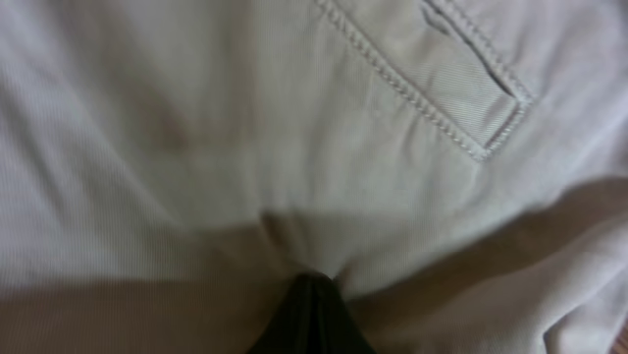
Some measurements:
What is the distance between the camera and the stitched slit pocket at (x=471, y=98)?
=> About 112 mm
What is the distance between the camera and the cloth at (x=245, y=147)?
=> About 97 mm
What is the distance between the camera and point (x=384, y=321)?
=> About 112 mm
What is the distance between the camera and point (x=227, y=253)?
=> About 99 mm
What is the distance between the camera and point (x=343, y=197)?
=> About 104 mm
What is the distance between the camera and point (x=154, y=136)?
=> About 93 mm
